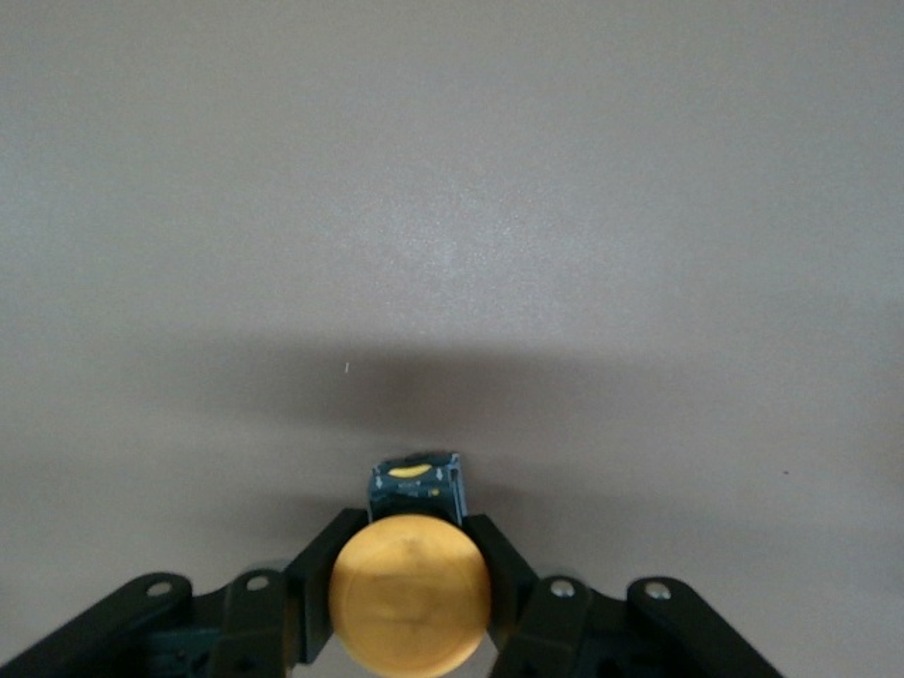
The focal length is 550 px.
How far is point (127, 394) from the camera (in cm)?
20.2
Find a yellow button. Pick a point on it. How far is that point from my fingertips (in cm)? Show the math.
Where the fingertips would meet: at (419, 540), depth ≈ 16.4 cm
Yellow button: at (410, 585), depth ≈ 12.7 cm
Forward = object depth − fingertip depth = 12.7 − 16.4 = -3.7 cm
Right of the fingertips ≈ 0.0 cm
Down from the fingertips ≈ -0.3 cm
Total distance = √(forward² + right² + down²) = √((-3.7)² + 0.0² + (-0.3)²) = 3.7 cm
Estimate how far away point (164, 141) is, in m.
0.20
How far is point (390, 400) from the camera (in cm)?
20.2
